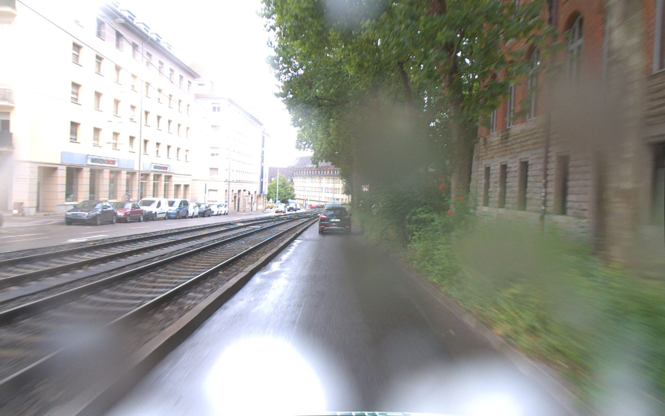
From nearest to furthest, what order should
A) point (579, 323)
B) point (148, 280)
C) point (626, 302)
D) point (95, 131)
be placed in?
point (626, 302)
point (579, 323)
point (148, 280)
point (95, 131)

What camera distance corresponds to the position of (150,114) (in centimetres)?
5745

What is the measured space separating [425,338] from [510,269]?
1.39 m

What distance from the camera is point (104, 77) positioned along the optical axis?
45.9 meters

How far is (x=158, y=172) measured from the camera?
60.1m

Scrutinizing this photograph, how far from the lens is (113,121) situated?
4808 cm

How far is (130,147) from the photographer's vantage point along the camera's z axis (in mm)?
52133

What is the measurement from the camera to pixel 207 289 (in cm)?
1077

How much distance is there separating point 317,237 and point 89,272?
15.4 m

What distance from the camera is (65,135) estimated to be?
131 feet

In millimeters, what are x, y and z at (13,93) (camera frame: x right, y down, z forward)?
(-20576, -6720, 35496)

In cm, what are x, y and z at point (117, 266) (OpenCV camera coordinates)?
(-529, 142, 1342)

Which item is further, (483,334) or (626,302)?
(483,334)

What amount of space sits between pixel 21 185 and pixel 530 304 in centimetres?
3698

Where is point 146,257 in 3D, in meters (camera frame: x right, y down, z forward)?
(-5.23, 1.39, 15.29)

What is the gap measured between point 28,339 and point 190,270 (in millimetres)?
6976

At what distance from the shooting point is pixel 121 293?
1024 centimetres

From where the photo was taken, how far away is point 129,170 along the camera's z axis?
5194 centimetres

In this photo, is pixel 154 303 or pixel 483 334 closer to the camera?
pixel 483 334

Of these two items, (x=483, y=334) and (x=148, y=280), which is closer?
(x=483, y=334)

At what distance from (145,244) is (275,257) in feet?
23.5

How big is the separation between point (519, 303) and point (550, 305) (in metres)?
0.63

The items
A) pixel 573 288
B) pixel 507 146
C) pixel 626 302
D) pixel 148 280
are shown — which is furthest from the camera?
pixel 507 146
